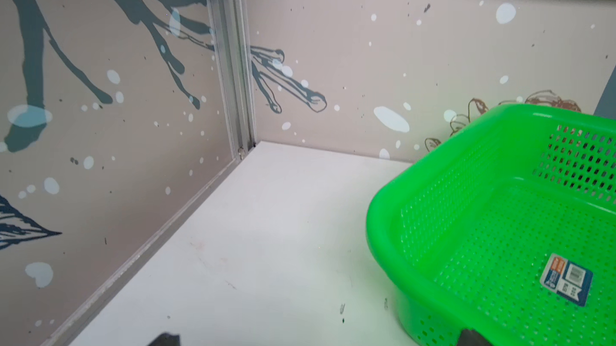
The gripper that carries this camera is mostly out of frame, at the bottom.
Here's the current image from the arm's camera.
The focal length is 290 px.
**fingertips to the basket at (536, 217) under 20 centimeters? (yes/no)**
No

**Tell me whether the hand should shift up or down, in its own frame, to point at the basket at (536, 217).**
Down

